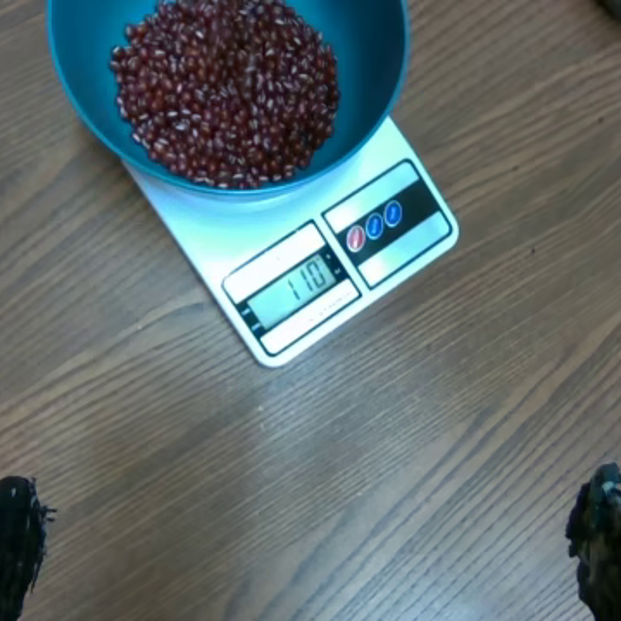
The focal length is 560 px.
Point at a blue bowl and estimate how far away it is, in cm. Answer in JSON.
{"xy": [78, 42], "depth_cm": 26.8}
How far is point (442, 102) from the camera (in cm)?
38.0
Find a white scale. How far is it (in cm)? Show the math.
Pixel: (301, 252)
Edges: (198, 271), (402, 135)
Span in pixels = √((402 − 198)² + (271 − 135)²) = 245 px
True span ≈ 15.1 cm
Depth = focal length × true span ÷ span in pixels = 560 × 15.1 ÷ 245 = 34.5 cm
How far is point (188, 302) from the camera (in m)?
0.342
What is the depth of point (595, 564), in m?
0.091
